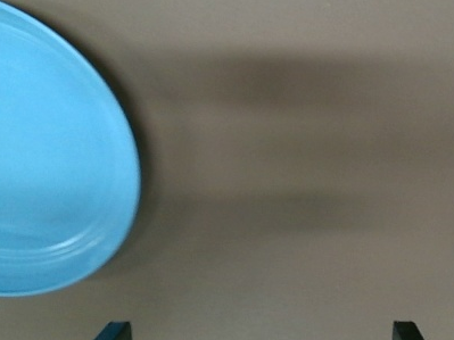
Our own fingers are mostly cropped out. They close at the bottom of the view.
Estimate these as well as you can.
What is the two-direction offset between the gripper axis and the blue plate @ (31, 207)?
The gripper should go 6.5 in to the left and 0.8 in up.
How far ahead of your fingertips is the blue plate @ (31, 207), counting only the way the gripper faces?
5.2 in along the approach axis.
